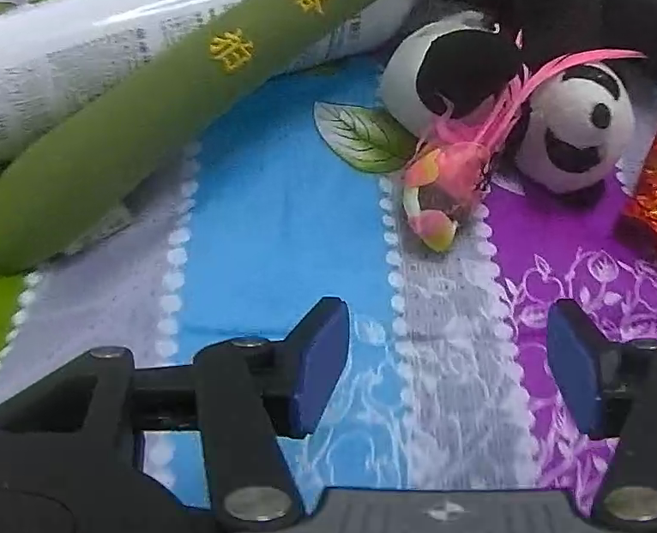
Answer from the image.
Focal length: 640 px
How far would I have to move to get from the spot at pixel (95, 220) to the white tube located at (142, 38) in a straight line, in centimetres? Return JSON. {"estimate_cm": 7.1}
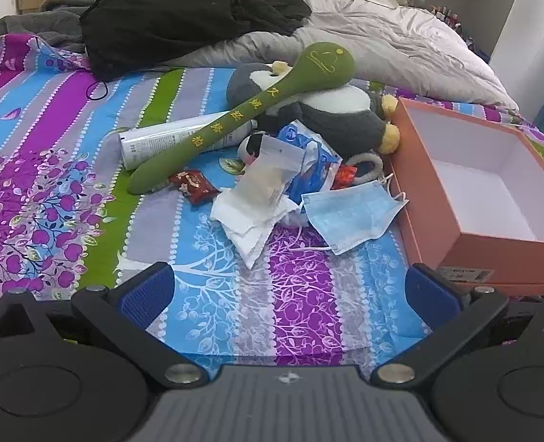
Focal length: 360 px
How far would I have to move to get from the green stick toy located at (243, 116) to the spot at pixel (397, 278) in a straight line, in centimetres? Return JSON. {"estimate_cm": 32.6}
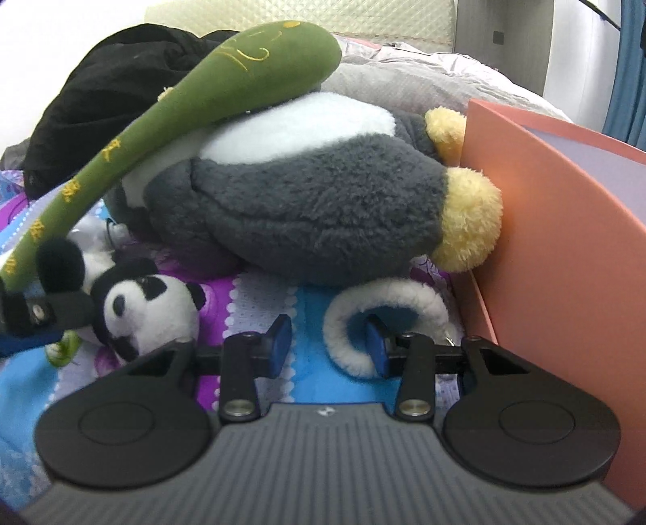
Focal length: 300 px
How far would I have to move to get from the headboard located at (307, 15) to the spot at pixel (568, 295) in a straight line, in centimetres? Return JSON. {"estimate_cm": 174.0}
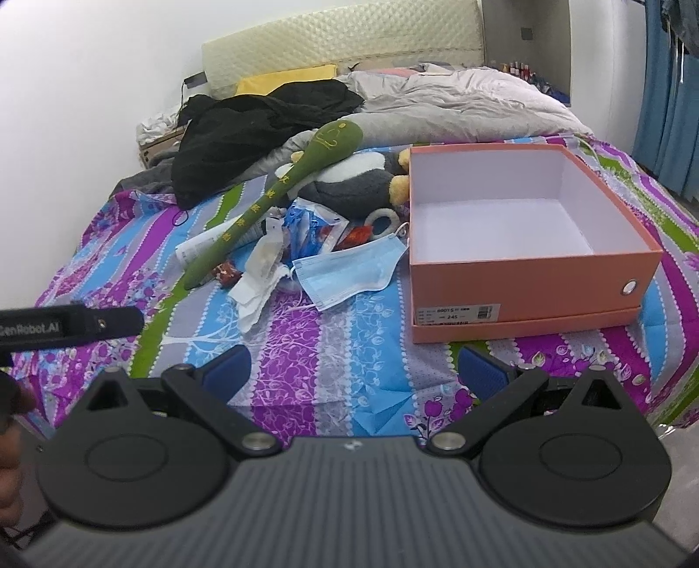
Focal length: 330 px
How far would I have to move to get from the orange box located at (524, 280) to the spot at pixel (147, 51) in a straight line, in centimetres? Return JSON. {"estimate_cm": 254.1}
